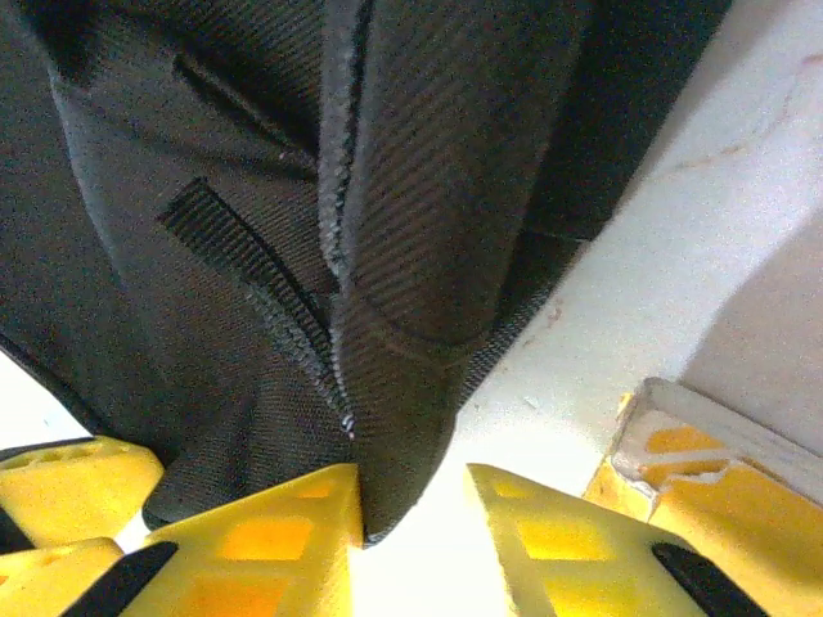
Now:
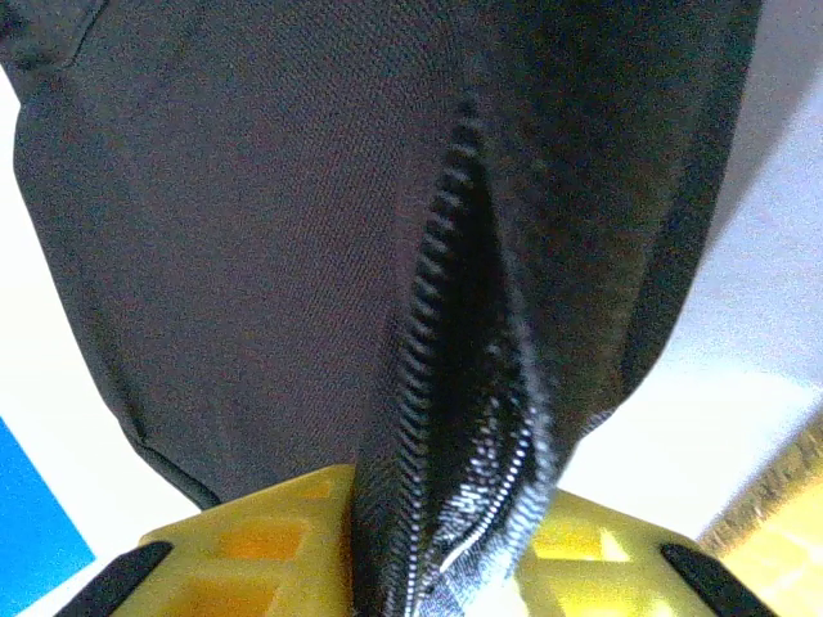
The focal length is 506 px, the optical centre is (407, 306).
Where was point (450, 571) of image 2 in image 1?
out of view
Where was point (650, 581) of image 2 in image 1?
on the gripper
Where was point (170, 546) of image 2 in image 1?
on the gripper
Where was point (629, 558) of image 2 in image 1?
on the gripper
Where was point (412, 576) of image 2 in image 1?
out of view
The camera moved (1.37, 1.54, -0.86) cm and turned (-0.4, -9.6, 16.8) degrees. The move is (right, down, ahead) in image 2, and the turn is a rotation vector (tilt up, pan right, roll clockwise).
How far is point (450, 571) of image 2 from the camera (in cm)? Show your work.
In image 1: out of view, so can't triangulate
Estimated depth: about 7.0 cm
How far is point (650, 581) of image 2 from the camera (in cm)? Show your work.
In image 1: it moves with the camera, so can't triangulate
Estimated depth: about 5.7 cm
